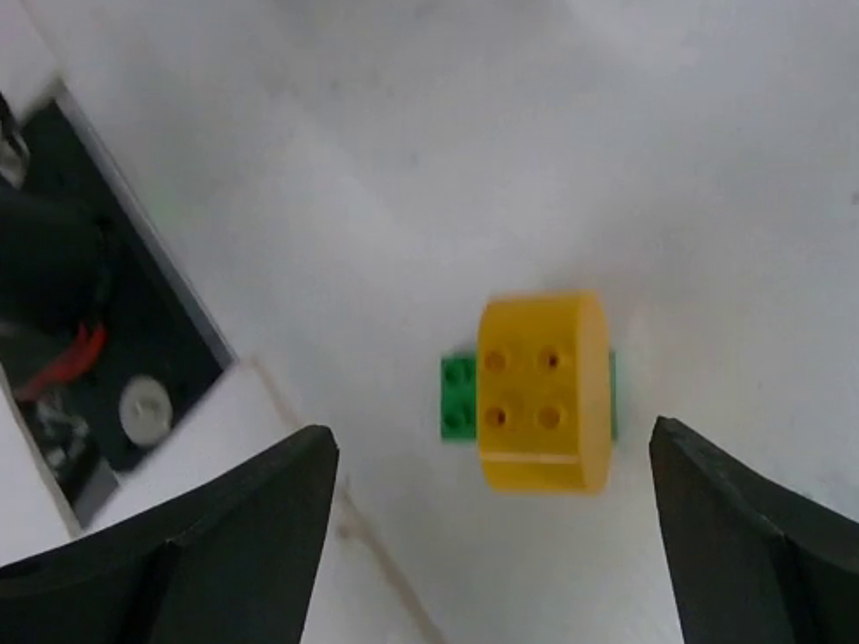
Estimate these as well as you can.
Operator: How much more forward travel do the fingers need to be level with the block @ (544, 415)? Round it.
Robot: 3 cm
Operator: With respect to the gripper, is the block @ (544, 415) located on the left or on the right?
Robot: right
